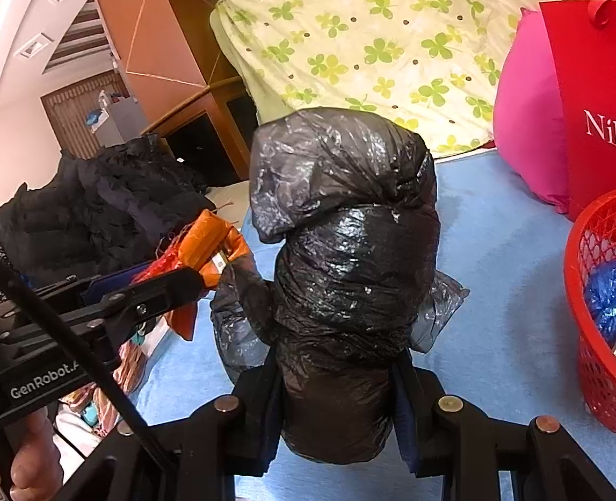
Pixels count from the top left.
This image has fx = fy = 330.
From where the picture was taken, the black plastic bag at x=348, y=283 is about 3.3 in away.
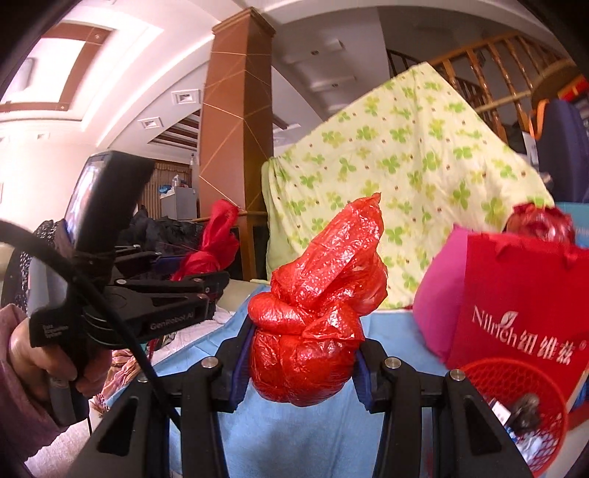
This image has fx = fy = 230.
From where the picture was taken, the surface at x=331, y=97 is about 121.1 in away.
